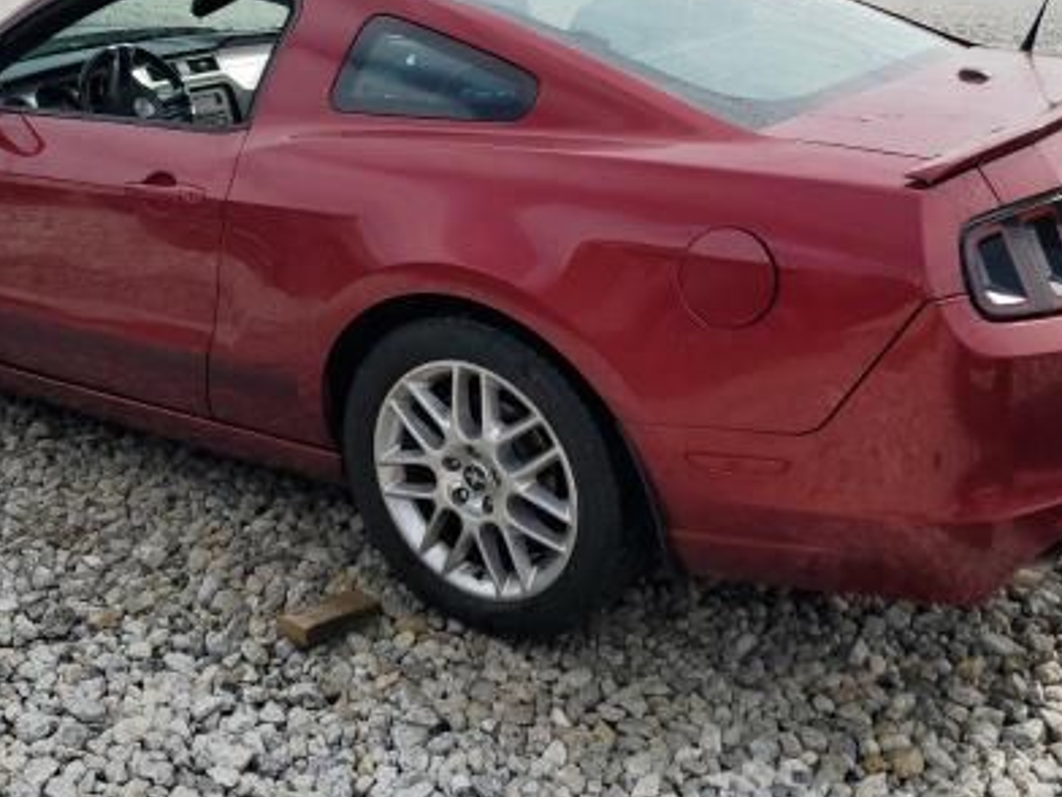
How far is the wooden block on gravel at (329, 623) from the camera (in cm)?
330.1
